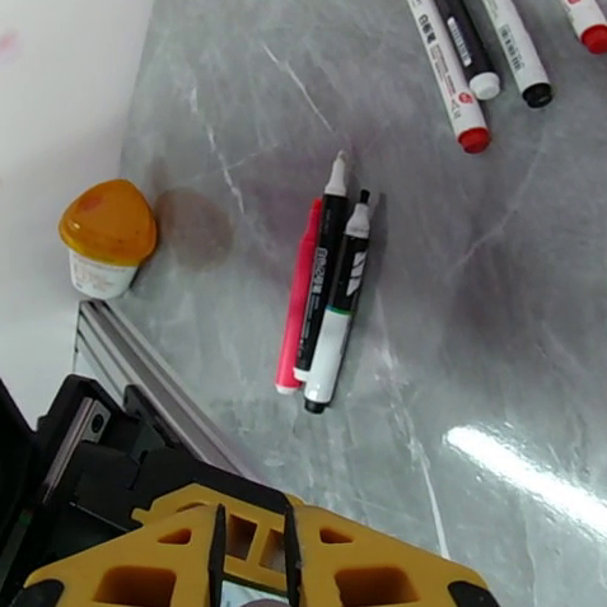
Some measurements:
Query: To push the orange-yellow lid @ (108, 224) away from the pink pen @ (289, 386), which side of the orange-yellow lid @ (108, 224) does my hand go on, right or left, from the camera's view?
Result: Right.
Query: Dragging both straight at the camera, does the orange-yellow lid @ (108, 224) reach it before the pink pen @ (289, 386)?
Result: No.
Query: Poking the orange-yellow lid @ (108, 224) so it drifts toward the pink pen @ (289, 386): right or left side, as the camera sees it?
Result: Left.
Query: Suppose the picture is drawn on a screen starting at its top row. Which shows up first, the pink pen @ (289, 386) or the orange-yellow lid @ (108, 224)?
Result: The orange-yellow lid.
